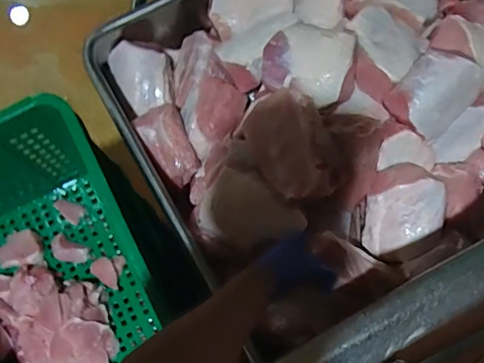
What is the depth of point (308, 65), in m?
0.667
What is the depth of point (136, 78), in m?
0.766
